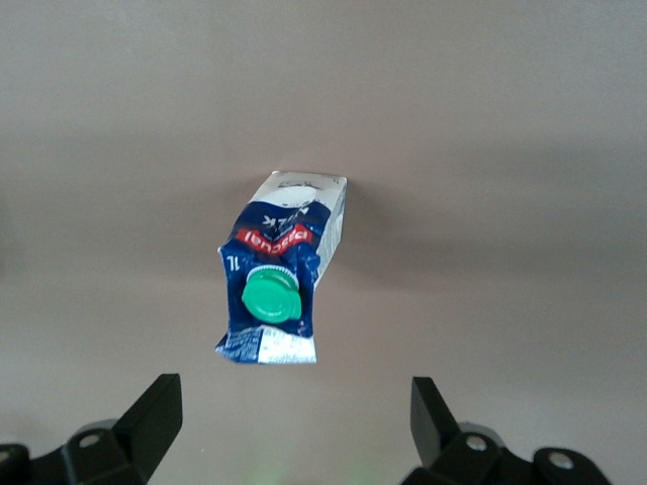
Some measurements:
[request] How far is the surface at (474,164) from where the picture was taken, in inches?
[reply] 14.5 in
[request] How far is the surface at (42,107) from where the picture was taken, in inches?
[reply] 15.2 in
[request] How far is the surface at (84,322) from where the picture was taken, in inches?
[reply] 19.4 in
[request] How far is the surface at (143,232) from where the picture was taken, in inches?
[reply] 17.0 in
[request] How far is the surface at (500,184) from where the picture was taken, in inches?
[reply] 14.7 in
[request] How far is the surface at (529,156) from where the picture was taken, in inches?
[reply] 14.2 in
